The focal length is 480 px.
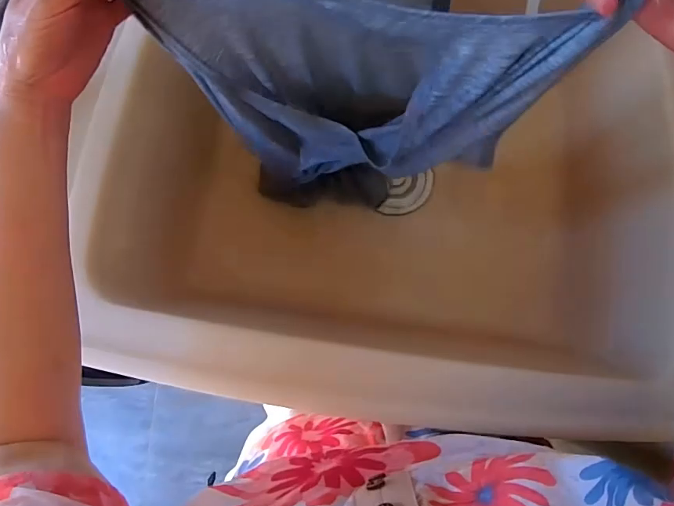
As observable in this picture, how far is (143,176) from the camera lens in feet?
1.44

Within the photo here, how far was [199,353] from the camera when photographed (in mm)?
358

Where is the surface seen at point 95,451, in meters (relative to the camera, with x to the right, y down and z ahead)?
(-0.645, 0.533, 1.105)

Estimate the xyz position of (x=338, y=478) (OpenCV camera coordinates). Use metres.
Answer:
(0.003, 0.146, 0.290)

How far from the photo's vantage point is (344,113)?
483mm

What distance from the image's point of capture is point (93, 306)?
363 mm

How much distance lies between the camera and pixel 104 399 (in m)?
1.12

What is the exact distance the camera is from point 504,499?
8.41 inches

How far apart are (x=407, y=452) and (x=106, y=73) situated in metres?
0.41

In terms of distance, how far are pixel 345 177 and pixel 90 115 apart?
33.3 cm

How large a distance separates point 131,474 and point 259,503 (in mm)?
1119

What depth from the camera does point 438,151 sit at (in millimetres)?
370

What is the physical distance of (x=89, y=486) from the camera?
0.21 meters

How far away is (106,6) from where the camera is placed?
0.826ft

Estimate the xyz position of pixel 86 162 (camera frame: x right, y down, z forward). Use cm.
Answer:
(-22.0, -8.3, 38.2)
